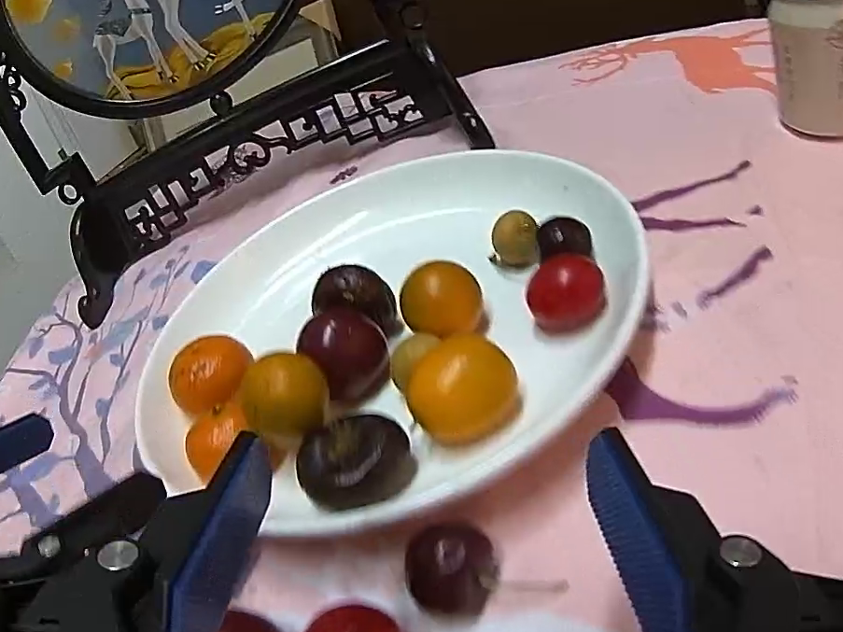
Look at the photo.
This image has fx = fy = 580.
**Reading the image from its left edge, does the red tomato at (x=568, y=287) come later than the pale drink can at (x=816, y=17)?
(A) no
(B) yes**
(A) no

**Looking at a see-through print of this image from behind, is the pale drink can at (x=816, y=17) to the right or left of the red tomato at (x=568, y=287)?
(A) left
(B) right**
(A) left

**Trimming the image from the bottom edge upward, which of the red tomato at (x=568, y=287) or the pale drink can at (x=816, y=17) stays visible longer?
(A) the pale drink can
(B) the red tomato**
(A) the pale drink can

